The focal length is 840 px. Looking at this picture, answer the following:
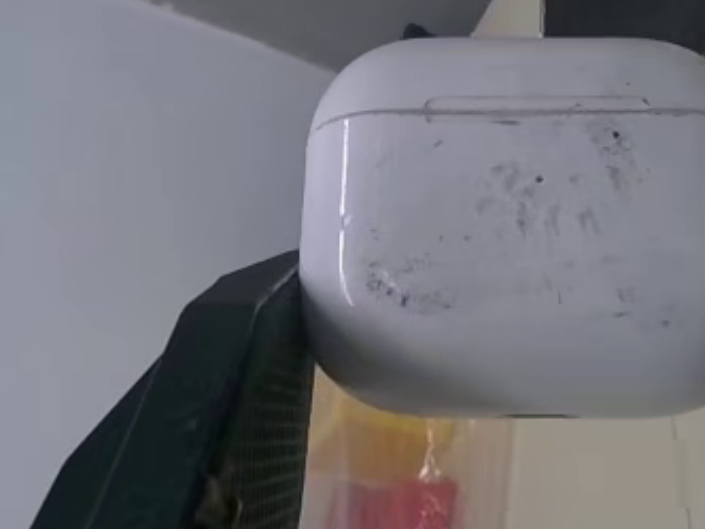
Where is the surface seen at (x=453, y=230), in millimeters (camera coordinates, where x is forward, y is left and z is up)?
(86, -11, 4)

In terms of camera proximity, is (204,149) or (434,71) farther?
(204,149)

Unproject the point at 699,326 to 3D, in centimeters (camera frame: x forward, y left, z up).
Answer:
(8.1, -3.5, -0.6)

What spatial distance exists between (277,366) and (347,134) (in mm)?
27

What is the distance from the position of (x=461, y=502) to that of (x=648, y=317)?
372mm

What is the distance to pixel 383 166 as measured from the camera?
9.0 centimetres

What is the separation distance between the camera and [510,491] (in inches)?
16.49

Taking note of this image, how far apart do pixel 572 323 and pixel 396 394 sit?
2.0 centimetres

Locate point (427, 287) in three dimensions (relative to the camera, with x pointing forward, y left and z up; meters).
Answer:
(0.085, -0.008, -0.002)

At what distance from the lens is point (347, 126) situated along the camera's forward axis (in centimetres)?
9.3

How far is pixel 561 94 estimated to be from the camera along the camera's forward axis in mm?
89

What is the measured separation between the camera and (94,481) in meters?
0.07

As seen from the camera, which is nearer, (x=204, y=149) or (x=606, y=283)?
(x=606, y=283)

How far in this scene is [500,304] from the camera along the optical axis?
8.3 cm

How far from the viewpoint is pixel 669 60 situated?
0.09 meters

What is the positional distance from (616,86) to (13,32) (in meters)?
0.85

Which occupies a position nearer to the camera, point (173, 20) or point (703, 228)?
point (703, 228)

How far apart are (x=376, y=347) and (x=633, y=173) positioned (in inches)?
1.28

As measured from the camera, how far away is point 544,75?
90 millimetres

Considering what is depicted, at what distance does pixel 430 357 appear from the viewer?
0.09 metres
